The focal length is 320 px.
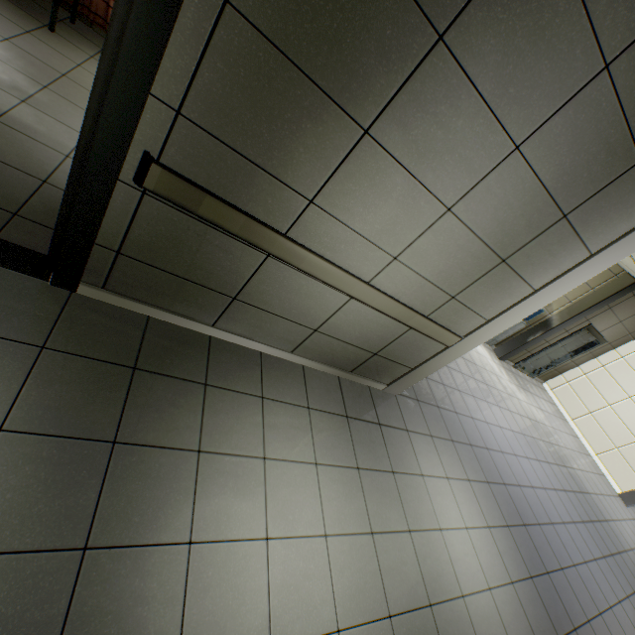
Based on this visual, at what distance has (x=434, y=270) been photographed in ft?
8.41

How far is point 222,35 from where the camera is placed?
1.35 meters

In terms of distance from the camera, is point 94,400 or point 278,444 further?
point 278,444

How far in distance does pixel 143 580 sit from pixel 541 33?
3255 millimetres

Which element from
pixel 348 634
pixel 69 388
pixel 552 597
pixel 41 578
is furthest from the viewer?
pixel 552 597

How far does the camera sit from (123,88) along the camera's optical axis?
1.41 m

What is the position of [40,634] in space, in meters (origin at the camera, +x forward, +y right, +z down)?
(1.27, -1.11, 1.27)

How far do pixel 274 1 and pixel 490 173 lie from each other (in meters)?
1.50

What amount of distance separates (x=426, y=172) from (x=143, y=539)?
8.48 feet

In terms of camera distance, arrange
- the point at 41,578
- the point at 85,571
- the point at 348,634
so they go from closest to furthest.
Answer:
the point at 41,578 → the point at 85,571 → the point at 348,634

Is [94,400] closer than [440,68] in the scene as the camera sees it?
No

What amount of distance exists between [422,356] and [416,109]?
2.50 metres

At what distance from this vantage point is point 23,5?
12.9ft

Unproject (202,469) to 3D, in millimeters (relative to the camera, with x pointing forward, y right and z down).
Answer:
(2041, -737, 979)

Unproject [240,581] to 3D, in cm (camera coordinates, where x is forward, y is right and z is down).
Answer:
(181, -44, 151)

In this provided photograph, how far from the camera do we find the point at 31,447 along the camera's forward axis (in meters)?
1.58

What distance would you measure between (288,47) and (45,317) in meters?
2.06

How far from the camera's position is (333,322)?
2.88 metres

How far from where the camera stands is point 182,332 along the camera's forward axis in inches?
101

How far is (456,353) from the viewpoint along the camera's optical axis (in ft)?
11.6

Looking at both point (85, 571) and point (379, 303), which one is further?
point (379, 303)

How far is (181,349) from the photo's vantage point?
8.09ft

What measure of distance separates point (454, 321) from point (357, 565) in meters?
2.22
